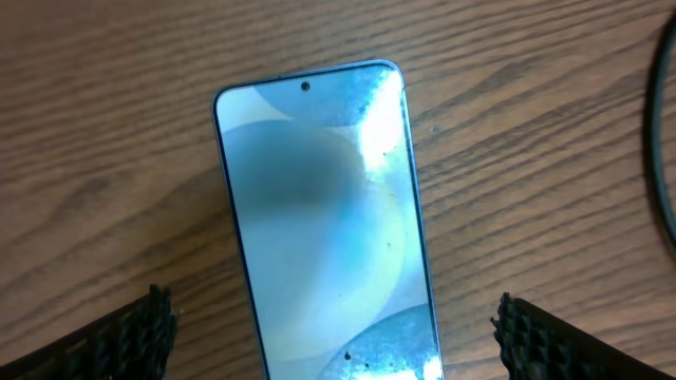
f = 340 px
[request] How far must the end effector travel sideways and vertically to aim directly at the phone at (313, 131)?
1. left 9 mm and up 34 mm
2. left 9 mm and down 34 mm
[reply] 1
